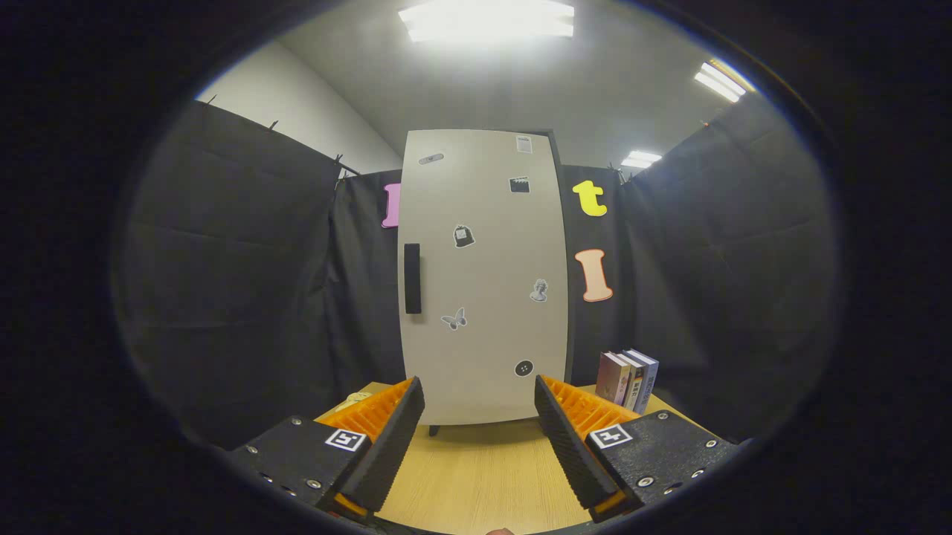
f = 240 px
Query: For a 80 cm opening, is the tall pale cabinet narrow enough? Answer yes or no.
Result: yes
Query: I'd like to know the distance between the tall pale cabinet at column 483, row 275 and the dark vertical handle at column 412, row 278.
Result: 14.1 cm
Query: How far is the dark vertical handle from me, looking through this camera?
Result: 45.9 cm
